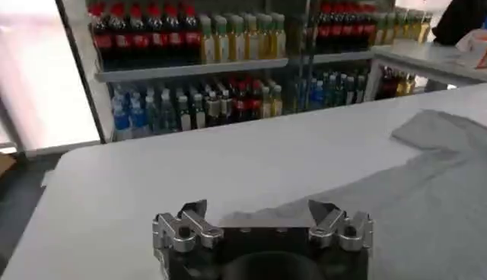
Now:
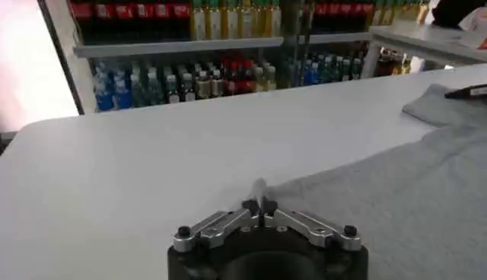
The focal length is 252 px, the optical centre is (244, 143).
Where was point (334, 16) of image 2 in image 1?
[337, 37]
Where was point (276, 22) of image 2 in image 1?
[281, 44]
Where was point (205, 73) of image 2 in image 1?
[214, 93]
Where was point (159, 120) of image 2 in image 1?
[175, 147]
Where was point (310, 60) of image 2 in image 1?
[315, 78]
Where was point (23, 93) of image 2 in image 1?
[46, 113]
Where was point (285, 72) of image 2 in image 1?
[291, 90]
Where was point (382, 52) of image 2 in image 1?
[386, 69]
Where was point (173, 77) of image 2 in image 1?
[185, 97]
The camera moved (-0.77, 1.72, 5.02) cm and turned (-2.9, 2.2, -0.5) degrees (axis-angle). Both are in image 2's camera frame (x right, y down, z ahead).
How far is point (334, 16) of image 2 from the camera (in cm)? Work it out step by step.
Same point in image 1: (337, 37)
Lens distortion: small
Corrected for the turn = (337, 37) rotated by (2.9, -2.2, 0.5) degrees = (329, 24)
Parallax in y = 24 − 16 = 8 px, too small to triangulate
Estimated depth ≈ 128.7 cm
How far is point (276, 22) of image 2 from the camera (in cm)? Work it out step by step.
Same point in image 1: (281, 44)
Lens distortion: small
Corrected for the turn = (281, 44) rotated by (2.9, -2.2, 0.5) degrees = (273, 30)
Parallax in y = 30 − 22 = 8 px, too small to triangulate
Estimated depth ≈ 117.6 cm
